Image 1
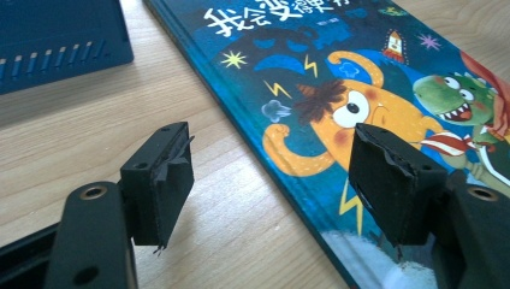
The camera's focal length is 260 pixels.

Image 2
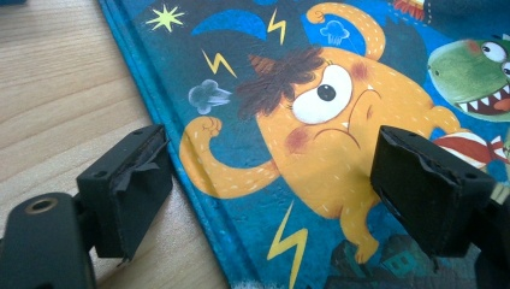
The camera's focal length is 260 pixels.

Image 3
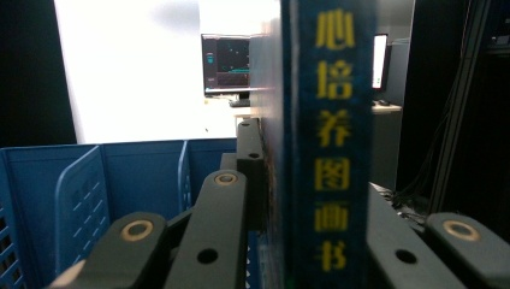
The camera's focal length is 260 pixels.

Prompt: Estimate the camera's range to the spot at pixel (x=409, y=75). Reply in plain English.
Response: Around 1.384 meters.

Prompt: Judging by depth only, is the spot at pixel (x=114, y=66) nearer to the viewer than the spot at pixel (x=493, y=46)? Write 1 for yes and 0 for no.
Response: 0

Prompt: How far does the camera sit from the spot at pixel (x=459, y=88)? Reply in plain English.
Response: The spot at pixel (x=459, y=88) sits about 1.189 meters away.

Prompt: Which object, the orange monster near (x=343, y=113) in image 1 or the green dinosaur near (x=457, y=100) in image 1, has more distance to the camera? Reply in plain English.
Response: I think the green dinosaur.

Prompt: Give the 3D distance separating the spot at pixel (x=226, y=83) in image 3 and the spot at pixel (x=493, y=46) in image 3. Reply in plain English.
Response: It's about 1.318 meters.

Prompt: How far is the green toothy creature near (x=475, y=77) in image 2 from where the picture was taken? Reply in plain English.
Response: It's 0.129 meters away.

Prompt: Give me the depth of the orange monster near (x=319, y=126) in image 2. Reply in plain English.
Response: It's roughly 0.106 meters from the lens.

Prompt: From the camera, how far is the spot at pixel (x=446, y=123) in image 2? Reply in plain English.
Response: The depth is 0.116 meters.

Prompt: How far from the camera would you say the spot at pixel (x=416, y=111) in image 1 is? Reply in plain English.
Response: The camera is 0.172 meters from the spot at pixel (x=416, y=111) in image 1.

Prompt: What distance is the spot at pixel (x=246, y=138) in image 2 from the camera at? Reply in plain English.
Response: I'd estimate 0.099 meters.

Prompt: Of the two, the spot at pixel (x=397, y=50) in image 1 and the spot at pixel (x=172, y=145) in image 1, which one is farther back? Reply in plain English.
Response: The spot at pixel (x=397, y=50) in image 1 is the more distant one.

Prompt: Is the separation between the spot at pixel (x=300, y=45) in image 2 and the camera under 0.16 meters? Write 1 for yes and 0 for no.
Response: 1

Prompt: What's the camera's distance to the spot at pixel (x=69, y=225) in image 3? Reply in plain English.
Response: 0.192 meters, roughly.

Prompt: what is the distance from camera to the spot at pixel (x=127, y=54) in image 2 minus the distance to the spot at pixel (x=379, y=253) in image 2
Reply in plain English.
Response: It's 0.022 meters farther away.

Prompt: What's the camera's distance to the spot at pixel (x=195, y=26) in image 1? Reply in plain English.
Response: Maybe 0.183 meters.

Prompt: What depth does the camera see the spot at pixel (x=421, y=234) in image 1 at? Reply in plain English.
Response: Approximately 0.076 meters.

